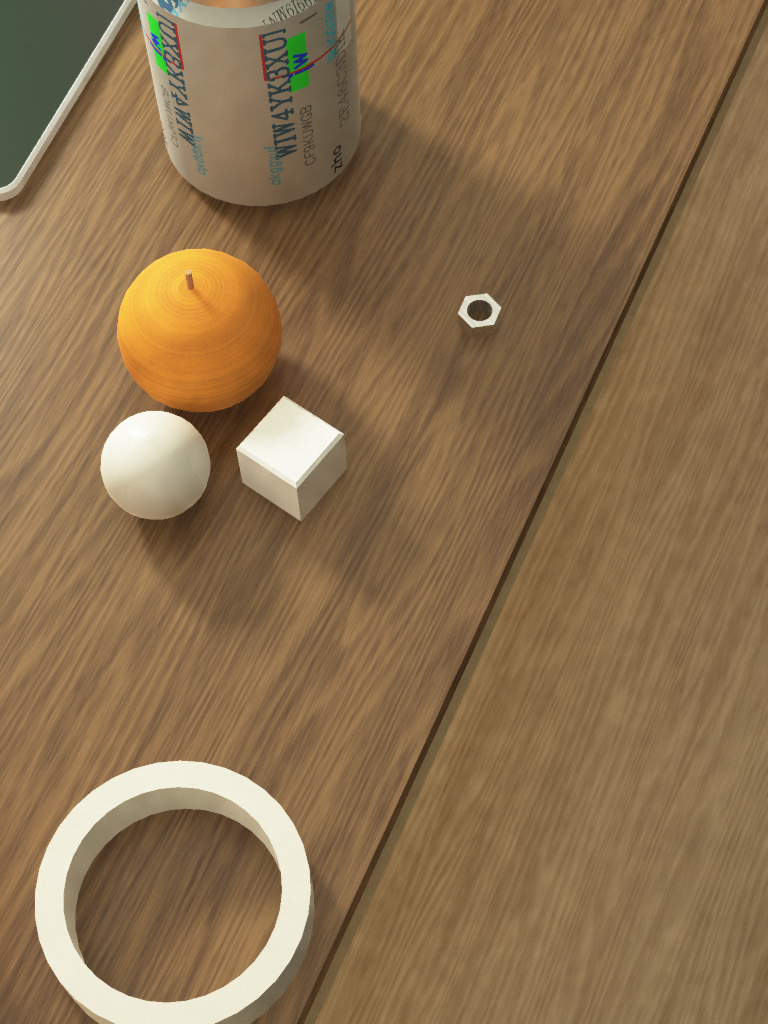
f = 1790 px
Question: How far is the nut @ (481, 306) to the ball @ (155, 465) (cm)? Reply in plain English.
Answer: The nut @ (481, 306) and the ball @ (155, 465) sit about 16.4cm from each other.

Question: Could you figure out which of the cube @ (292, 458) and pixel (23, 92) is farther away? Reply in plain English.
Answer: Depth comparison of the cube @ (292, 458) and pixel (23, 92): the farther is pixel (23, 92).

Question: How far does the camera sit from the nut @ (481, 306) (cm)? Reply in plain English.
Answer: The nut @ (481, 306) has a depth from the camera of 75.6cm.

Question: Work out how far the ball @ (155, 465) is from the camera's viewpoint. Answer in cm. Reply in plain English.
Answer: The image puts the ball @ (155, 465) at a depth of 68.1cm.

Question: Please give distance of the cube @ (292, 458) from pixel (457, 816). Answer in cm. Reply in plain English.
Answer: A string stretched from the cube @ (292, 458) to pixel (457, 816) would measure 68.3cm.

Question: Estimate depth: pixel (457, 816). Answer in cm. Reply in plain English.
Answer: Measured from the camera, pixel (457, 816) is 132.4cm away.

